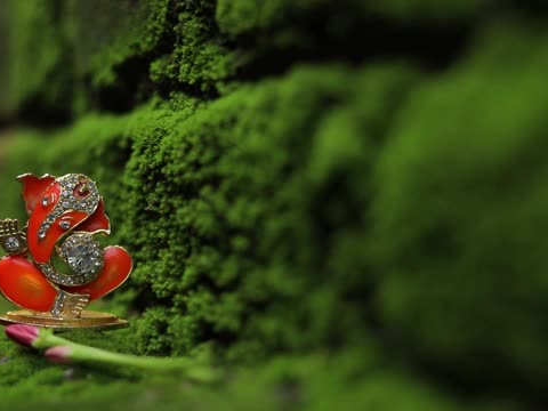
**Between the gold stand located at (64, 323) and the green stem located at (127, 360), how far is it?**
around 4.1 centimetres

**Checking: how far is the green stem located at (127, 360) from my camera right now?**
around 36.5 centimetres

